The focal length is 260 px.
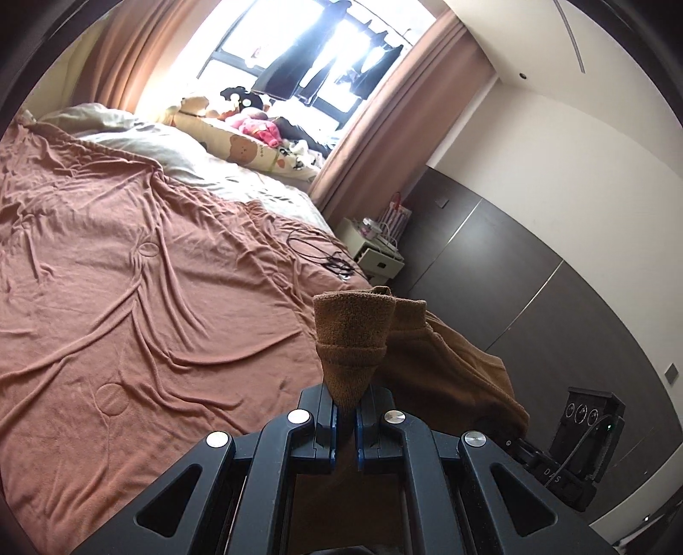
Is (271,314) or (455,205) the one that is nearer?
(271,314)

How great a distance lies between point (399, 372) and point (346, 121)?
261.2cm

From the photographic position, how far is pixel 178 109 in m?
0.999

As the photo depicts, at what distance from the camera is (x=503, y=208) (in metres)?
1.420

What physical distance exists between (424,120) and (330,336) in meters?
2.059

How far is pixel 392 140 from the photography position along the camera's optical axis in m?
1.581

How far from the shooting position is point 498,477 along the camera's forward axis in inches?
2.00

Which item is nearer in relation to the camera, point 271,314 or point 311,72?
point 271,314

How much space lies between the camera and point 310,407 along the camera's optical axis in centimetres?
8.8

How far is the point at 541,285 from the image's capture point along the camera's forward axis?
118.6 centimetres

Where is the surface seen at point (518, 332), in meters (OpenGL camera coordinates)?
(1.009, -0.199, -1.249)

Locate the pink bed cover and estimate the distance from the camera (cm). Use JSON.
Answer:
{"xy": [141, 299], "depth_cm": 39.5}

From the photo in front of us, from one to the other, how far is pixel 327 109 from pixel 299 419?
2511 mm

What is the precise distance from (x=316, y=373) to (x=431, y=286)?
141.8 cm

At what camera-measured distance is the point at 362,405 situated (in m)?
0.090

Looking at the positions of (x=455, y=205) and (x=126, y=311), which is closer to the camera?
(x=126, y=311)

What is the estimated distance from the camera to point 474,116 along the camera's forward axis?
1612 mm

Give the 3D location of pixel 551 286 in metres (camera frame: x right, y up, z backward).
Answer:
(1.175, 0.063, -1.135)

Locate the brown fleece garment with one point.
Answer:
[431,354]
